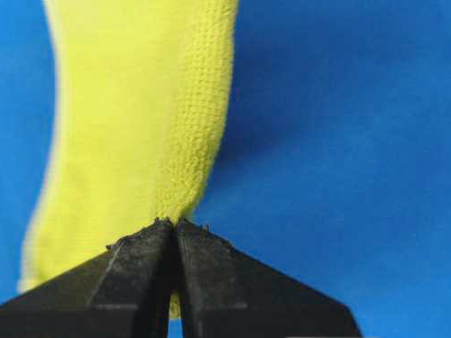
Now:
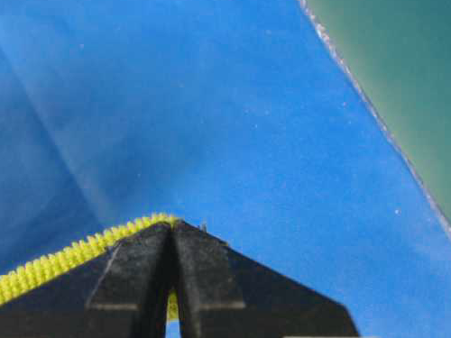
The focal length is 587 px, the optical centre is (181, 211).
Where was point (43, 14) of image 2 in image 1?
out of view
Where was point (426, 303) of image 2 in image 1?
out of view
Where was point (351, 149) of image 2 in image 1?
out of view
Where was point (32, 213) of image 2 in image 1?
out of view
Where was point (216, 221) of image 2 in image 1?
out of view
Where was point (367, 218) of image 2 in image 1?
out of view
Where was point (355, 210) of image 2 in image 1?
out of view
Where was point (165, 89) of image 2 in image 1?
out of view
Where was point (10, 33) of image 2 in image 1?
out of view
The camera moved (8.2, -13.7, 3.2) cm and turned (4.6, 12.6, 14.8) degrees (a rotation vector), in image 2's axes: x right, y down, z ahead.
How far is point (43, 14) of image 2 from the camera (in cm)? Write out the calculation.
Same point in image 1: out of view, so can't triangulate
Depth by eye ~ 33.2 cm
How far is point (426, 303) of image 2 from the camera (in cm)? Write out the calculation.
Same point in image 1: out of view, so can't triangulate
Depth by eye ~ 31.2 cm
